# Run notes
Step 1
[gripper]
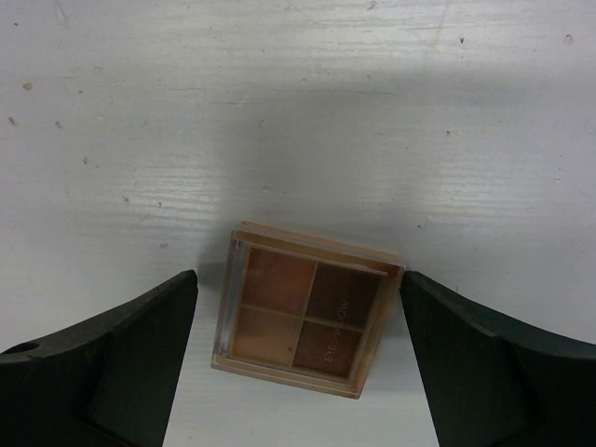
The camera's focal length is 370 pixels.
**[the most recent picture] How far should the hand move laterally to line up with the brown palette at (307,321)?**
Right 0.004 m.

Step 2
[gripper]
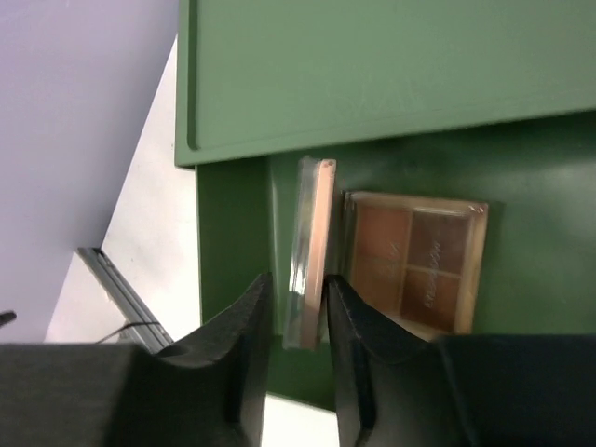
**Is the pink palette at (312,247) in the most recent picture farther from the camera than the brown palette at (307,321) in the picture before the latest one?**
Nope.

